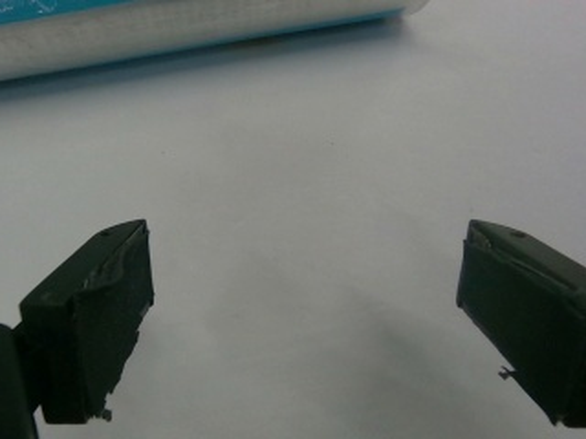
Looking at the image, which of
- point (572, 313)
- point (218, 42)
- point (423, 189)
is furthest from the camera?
point (218, 42)

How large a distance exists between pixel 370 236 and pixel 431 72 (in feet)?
0.309

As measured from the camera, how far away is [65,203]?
137 mm

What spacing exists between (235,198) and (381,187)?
0.054 meters

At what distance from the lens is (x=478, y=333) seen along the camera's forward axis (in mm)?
125

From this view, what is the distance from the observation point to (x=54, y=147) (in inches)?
5.86

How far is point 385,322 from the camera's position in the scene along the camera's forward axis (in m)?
0.124

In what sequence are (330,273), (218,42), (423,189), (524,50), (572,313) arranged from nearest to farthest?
(572,313) < (330,273) < (423,189) < (218,42) < (524,50)

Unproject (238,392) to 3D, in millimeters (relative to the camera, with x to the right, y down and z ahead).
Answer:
(-15, 48, 111)

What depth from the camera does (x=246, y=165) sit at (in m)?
0.151

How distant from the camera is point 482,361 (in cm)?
12.1

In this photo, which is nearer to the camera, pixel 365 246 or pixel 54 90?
pixel 365 246

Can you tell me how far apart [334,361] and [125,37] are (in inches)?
5.73

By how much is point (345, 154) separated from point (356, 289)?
2.18 inches

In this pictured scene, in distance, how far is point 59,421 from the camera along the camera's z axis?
0.209ft

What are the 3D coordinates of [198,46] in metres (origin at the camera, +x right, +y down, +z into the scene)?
(-0.042, -0.077, 0.174)

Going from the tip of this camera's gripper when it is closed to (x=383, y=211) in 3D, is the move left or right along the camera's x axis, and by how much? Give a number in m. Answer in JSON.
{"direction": "right", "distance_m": 0.030}

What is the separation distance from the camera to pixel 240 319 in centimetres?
12.1

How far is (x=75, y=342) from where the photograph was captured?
0.061 metres

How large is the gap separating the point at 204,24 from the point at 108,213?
8.7 cm

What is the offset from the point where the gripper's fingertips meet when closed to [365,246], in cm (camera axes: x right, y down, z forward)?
(2.2, 0.3, 2.4)

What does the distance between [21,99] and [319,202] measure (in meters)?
0.133

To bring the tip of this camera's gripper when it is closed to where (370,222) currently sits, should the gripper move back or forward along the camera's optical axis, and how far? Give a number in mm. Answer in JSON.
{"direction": "forward", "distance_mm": 29}

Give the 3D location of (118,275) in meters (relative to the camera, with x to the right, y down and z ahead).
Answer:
(-0.034, 0.011, 0.075)

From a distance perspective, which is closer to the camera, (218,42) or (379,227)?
(379,227)

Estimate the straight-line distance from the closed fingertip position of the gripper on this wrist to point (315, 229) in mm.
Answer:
27

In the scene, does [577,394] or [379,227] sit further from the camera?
[379,227]
